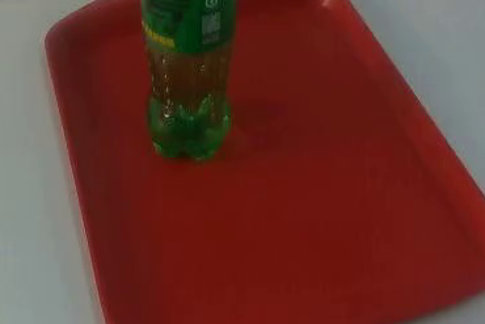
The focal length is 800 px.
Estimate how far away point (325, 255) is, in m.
0.511
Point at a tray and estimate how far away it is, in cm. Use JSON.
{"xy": [357, 264], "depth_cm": 50.5}
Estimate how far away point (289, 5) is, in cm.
68.6
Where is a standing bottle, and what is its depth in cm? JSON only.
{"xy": [190, 54], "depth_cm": 50.4}
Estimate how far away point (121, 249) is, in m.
0.523
